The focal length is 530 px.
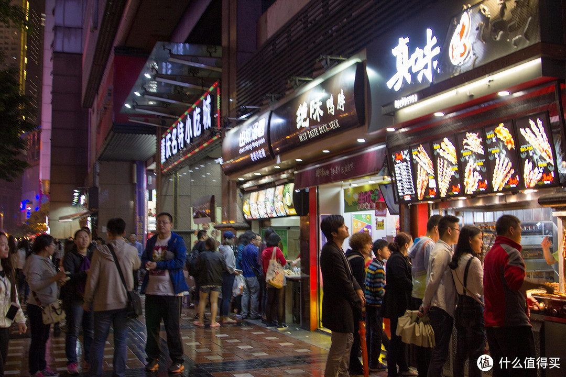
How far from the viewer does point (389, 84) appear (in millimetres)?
7004

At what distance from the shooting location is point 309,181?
10141 millimetres

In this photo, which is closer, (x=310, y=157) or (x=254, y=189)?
(x=310, y=157)

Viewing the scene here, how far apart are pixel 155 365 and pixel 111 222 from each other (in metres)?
2.12

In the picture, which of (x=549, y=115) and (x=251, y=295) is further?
(x=251, y=295)

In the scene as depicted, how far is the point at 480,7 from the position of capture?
5.34 m

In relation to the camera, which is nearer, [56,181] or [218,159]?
[218,159]

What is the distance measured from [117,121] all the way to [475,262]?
57.1ft

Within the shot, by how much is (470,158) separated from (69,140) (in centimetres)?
4199

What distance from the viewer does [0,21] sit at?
1244 centimetres

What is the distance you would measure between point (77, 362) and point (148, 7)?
1377cm

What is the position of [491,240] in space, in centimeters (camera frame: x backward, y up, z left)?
(-693, -69, -274)

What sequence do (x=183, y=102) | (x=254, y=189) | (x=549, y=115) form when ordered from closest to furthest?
1. (x=549, y=115)
2. (x=254, y=189)
3. (x=183, y=102)

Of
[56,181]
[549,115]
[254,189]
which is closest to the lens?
[549,115]

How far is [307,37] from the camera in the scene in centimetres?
1014

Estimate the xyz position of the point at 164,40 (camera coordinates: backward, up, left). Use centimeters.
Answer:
(-2192, 619, 493)

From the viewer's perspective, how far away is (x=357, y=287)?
5.61m

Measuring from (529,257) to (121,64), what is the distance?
65.0 feet

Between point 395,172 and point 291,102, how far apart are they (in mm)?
3589

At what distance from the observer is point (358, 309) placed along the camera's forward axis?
19.1ft

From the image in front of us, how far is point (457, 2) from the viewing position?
5.70 metres

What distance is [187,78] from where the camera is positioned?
49.8 feet

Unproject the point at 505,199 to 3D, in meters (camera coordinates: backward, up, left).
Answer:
(-6.28, -0.13, -2.66)
